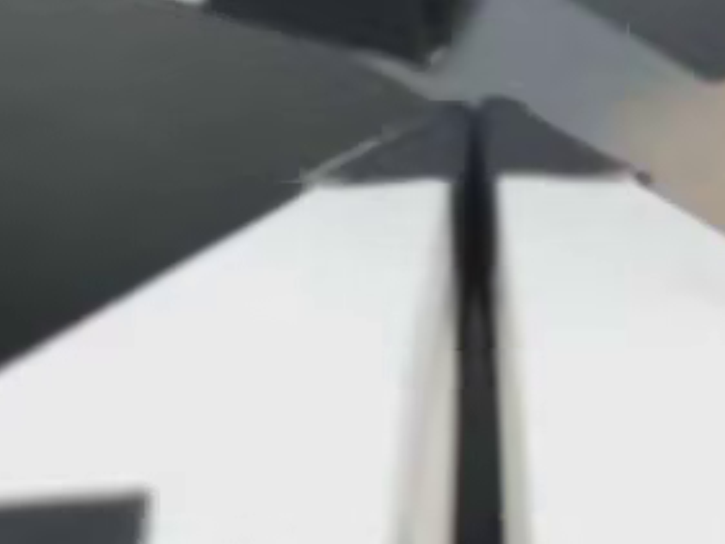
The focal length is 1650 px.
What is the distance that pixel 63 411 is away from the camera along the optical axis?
70 millimetres

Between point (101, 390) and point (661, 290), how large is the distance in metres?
0.026

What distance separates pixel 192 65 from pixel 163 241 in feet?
0.152

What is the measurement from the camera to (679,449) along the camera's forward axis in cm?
6.5

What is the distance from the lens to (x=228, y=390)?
0.233ft

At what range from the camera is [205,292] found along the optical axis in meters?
0.080

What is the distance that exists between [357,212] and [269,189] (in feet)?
0.898

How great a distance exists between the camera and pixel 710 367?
0.070 metres

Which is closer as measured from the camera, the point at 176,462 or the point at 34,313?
the point at 176,462

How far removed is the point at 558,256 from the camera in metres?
0.081

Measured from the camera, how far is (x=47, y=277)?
0.355 m

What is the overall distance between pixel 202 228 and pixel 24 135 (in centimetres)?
4.7

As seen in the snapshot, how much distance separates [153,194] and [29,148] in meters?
0.031

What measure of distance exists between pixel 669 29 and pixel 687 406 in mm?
328

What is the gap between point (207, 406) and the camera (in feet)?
0.230

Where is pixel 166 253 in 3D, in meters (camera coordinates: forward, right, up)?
(0.356, -0.042, 0.004)

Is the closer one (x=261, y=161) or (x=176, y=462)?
(x=176, y=462)

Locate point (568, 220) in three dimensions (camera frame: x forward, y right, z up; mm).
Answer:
(85, 11, 3)

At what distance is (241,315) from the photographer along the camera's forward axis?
0.254 ft

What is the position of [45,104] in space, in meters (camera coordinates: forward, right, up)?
(0.373, -0.071, 0.038)
